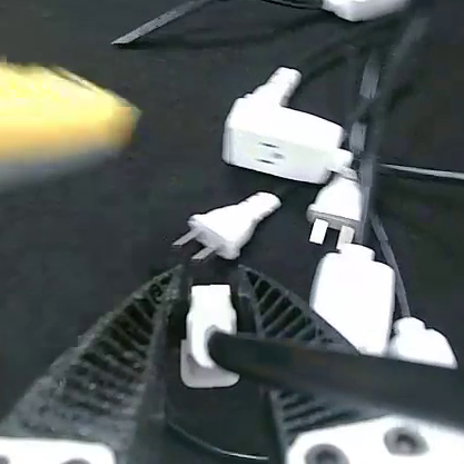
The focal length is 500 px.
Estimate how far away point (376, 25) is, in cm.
30.2
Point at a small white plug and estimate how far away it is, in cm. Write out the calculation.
Pixel: (225, 228)
Endpoints: (221, 207), (238, 255)
Span in the image = √((238 − 221)² + (255 − 207)²) = 51 px
Actual span ≈ 2.3 cm
Distance from the camera = focal length × actual span ÷ span in the image = 500 × 2.3 ÷ 51 = 22.5 cm
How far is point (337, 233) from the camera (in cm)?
23.9
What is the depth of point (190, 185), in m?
0.246
